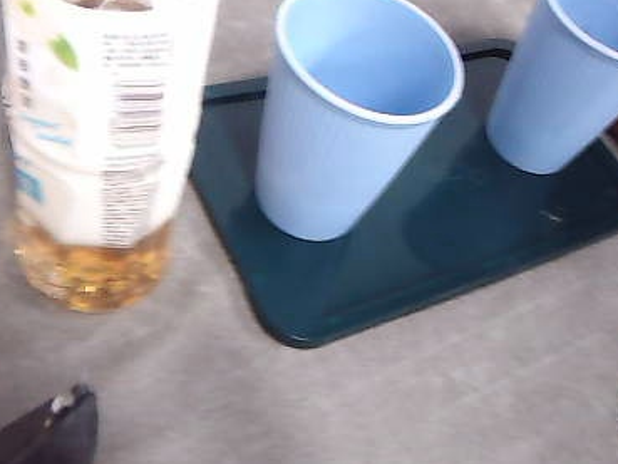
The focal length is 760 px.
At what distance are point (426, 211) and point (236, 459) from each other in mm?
171

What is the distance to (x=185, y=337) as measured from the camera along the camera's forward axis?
34.6cm

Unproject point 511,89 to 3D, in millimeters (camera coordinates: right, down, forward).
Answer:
(116, -82, 427)

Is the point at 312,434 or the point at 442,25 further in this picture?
the point at 442,25

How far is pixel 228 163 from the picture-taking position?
15.71 inches

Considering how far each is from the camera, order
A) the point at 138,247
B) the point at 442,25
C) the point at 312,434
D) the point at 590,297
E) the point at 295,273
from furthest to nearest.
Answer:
the point at 442,25 → the point at 590,297 → the point at 295,273 → the point at 312,434 → the point at 138,247

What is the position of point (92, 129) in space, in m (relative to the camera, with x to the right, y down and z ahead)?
(-0.066, -0.032, 0.240)

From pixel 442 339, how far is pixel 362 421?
0.207 ft

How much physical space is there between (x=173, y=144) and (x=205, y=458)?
0.135m

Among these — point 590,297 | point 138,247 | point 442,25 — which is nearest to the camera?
point 138,247

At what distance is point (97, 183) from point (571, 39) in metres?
0.242

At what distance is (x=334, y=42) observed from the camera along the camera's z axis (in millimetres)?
355

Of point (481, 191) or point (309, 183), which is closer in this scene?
point (309, 183)

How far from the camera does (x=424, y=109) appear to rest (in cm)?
33.8

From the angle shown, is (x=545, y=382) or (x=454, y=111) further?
(x=454, y=111)

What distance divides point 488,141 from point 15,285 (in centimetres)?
27.7

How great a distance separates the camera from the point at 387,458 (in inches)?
13.25

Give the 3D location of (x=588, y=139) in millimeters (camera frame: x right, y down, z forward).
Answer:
(162, -53, 430)

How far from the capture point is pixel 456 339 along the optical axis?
1.245ft

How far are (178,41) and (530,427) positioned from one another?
0.250m

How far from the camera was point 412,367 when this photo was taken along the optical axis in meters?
0.365

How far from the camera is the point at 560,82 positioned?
39.3cm

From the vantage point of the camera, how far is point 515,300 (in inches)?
15.84
